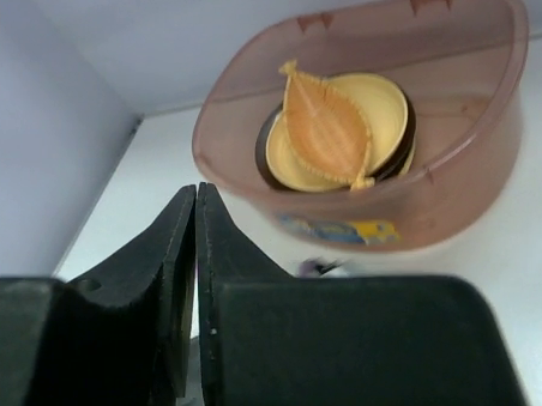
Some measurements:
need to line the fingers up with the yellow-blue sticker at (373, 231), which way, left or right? right
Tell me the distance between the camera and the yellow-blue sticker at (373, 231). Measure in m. 0.508
